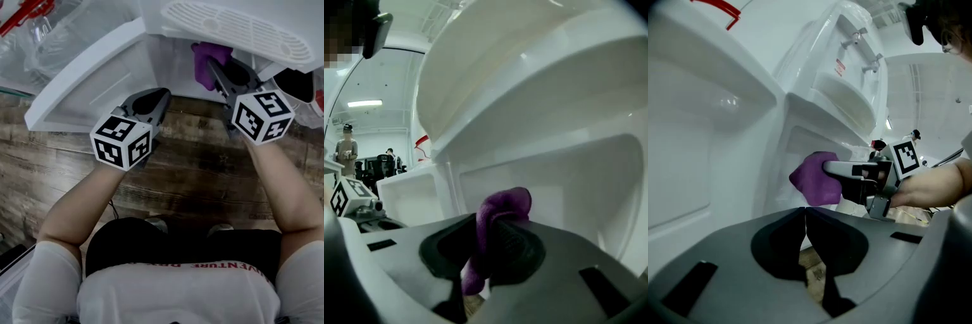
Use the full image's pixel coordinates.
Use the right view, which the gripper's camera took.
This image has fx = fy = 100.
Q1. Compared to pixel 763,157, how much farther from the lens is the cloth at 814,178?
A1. 6.3 cm

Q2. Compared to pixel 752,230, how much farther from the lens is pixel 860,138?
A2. 17.9 cm

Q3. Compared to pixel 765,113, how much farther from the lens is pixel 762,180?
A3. 2.6 cm

